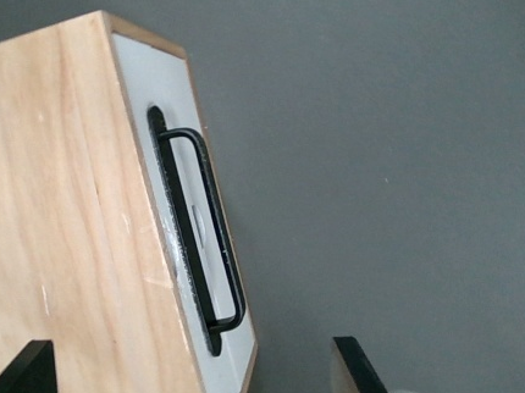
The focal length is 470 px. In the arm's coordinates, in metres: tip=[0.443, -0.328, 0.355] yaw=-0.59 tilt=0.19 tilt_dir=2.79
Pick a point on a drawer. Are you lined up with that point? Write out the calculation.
Drawer: at (10, 210)
Spot straight below the gripper: (278, 202)
Offset right in the image ≈ -0.176 m
Offset up in the image ≈ 0.027 m
Image right, in the arm's axes = (cos(yaw), sin(yaw)) = (cos(-0.59), sin(-0.59)) = (0.831, -0.556)
Image up, in the arm's axes = (-sin(yaw), cos(yaw)) = (0.556, 0.831)
Move = offset right * image right + offset up * image up = -0.176 * (0.831, -0.556) + 0.027 * (0.556, 0.831) = (-0.131, 0.120) m
Target = tip + move = (0.443, -0.328) + (-0.131, 0.120) = (0.312, -0.208) m
Length of the move = sqrt((-0.131)^2 + 0.120^2) = 0.178 m
Lined up (within 0.02 m)? 0.178 >= 0.02, so no
